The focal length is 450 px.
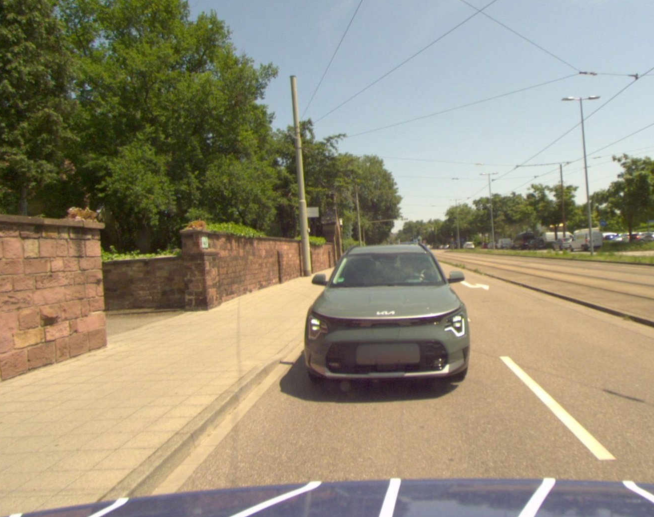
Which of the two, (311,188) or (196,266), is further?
(311,188)

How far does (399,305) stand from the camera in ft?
16.5

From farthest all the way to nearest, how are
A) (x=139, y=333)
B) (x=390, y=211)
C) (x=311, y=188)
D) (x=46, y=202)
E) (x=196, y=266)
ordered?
(x=390, y=211)
(x=311, y=188)
(x=46, y=202)
(x=196, y=266)
(x=139, y=333)

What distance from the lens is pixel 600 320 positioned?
870cm

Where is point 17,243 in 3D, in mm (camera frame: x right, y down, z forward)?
(-3743, -196, 6326)

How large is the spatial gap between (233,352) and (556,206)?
59491 mm

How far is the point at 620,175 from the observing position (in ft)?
134

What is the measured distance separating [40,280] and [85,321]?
1.04 meters

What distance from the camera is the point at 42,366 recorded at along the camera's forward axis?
6.60 metres

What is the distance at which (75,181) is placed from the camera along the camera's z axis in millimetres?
34768

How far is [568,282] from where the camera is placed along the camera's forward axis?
50.4 ft

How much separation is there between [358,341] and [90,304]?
16.2ft

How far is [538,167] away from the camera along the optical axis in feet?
75.1

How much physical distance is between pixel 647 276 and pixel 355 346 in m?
15.7

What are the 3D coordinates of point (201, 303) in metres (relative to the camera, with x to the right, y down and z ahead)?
(-3.04, 1.13, 12.24)

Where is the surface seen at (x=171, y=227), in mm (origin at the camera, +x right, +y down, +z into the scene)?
(-13818, -2852, 44983)

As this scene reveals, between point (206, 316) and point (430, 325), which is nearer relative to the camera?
point (430, 325)

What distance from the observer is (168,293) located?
12.8 metres

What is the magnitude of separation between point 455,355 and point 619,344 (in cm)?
404

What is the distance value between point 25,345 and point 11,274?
919 mm

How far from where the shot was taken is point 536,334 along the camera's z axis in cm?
774

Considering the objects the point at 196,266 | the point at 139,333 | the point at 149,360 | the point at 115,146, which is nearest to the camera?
the point at 149,360

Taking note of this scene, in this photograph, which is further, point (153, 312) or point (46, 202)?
point (46, 202)
